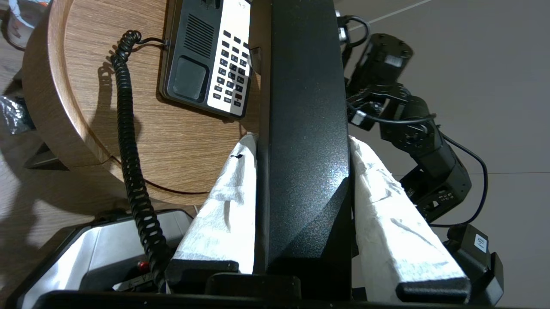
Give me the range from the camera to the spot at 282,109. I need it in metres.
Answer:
Close to 0.104 metres.
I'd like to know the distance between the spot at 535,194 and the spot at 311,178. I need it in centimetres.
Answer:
That's roughly 81.6 centimetres.
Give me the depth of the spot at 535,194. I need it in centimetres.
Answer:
Close to 64.9 centimetres.
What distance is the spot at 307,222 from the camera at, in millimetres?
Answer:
92 millimetres.
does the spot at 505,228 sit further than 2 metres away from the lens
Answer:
no
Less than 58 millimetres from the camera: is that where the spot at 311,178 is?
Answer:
no
